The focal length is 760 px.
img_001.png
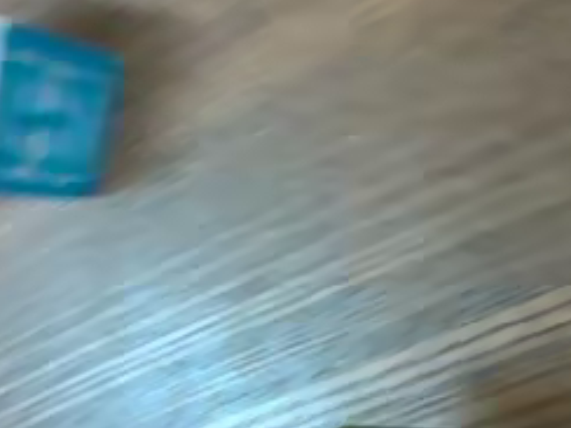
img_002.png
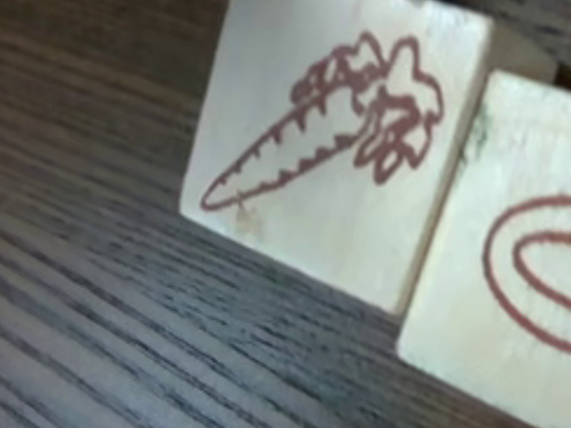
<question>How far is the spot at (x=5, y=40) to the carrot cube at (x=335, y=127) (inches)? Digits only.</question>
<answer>3.5</answer>
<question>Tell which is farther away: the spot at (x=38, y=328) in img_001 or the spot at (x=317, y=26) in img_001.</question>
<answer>spot at (x=38, y=328) in img_001</answer>
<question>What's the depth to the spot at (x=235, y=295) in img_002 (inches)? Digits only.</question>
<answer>4.8</answer>
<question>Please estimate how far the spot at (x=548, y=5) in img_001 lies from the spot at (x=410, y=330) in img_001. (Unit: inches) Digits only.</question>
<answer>2.3</answer>
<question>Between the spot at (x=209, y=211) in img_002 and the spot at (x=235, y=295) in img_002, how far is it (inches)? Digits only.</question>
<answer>1.5</answer>
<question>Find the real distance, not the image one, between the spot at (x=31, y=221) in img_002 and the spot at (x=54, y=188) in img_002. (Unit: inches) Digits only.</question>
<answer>0.3</answer>
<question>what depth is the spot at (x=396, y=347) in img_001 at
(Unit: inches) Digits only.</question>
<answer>5.0</answer>
